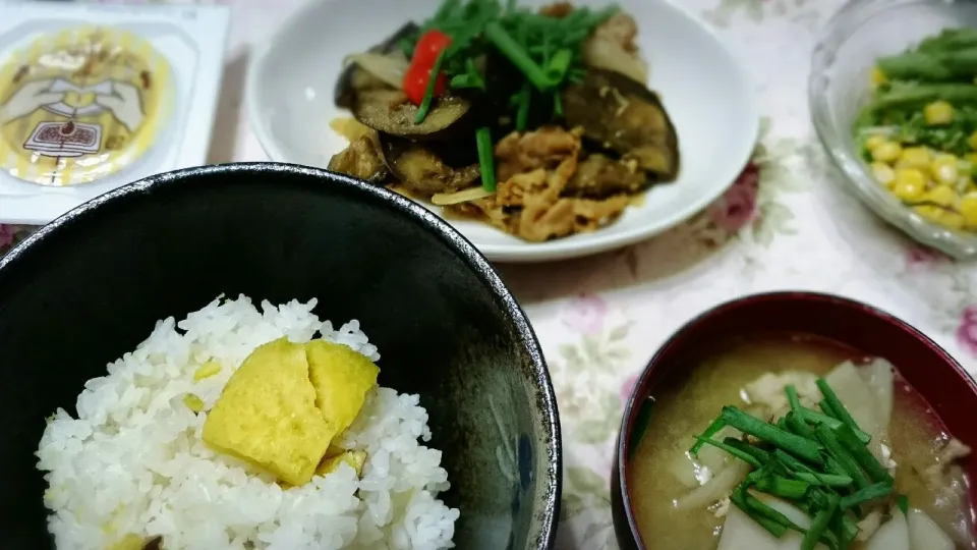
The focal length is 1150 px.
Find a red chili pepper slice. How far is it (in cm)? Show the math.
Pixel: (425, 66)
Opposite edges: (414, 104), (437, 30)
Size in the image = √((437 - 414)² + (104 - 30)²) = 77 px
True size ≈ 2.8 cm
Depth = focal length · true size / size in the image = 1150 · 2.8 / 77 = 41.8 cm
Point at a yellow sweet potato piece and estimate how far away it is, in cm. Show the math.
Pixel: (272, 415)
Opposite edges: (257, 347), (287, 483)
Size in the image = √((287 - 257)² + (483 - 347)²) = 139 px
True size ≈ 3.5 cm
Depth = focal length · true size / size in the image = 1150 · 3.5 / 139 = 29.0 cm
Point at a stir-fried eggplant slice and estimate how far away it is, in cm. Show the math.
Pixel: (405, 114)
Opposite edges: (352, 109), (465, 117)
Size in the image = √((465 - 352)² + (117 - 109)²) = 113 px
True size ≈ 4.0 cm
Depth = focal length · true size / size in the image = 1150 · 4.0 / 113 = 40.7 cm
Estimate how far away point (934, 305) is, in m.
0.397
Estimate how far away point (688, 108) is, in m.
0.443
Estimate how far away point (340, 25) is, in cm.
44.6
